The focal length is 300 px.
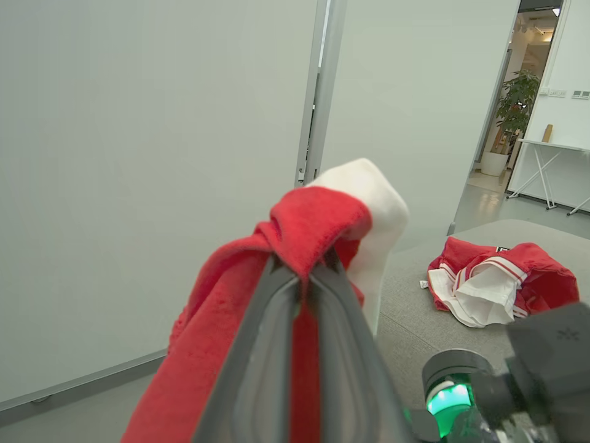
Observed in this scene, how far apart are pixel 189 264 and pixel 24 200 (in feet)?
1.073

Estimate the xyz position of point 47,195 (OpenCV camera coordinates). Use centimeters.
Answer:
(-42.3, -4.5, 50.0)

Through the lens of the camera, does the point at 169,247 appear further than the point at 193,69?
Yes

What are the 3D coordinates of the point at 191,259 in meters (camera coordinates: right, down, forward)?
(-0.243, 0.089, 0.699)

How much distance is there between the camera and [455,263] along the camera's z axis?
57.2 cm

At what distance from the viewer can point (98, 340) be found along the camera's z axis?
2.054ft

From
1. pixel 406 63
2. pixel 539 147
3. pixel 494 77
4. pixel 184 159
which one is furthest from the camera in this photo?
pixel 539 147

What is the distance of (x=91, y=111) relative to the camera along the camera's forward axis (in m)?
0.495

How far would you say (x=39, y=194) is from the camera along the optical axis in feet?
1.613

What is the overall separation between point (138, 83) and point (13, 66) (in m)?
0.170

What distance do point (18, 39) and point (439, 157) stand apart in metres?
1.238

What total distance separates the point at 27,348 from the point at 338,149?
850 mm

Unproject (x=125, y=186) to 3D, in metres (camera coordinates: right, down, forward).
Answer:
(-0.323, -0.067, 0.568)

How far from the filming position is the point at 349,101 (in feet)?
2.700

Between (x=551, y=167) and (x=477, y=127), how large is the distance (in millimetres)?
3027

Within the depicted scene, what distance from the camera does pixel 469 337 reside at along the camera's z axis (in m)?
0.458

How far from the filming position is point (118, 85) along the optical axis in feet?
1.646

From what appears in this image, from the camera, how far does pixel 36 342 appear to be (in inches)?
21.81

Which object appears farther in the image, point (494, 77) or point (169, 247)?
point (494, 77)

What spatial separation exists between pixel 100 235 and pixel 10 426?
1.462 feet

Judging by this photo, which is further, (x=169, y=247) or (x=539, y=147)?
(x=539, y=147)

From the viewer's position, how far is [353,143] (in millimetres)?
883

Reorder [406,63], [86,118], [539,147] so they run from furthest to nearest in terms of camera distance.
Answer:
[539,147]
[406,63]
[86,118]
